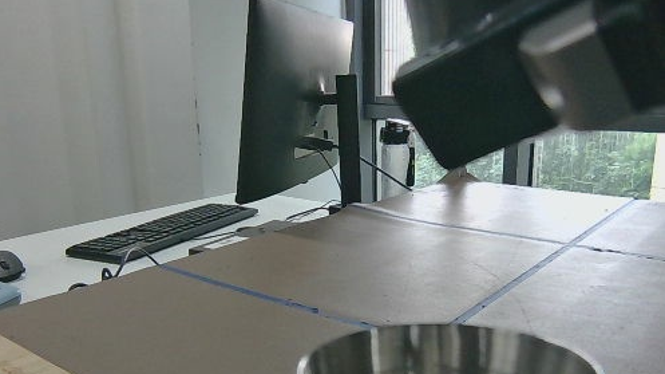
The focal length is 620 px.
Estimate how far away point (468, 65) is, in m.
0.115
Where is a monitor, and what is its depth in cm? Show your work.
Location: (295, 94)
Edge pixels: (296, 185), (308, 10)
Span in pixels = √((308 − 296)² + (185 − 10)²) = 175 px
True span ≈ 31.0 cm
Depth = focal length × true span ÷ span in pixels = 620 × 31.0 ÷ 175 = 109.8 cm
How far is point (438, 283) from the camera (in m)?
0.729
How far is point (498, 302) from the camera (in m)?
0.671
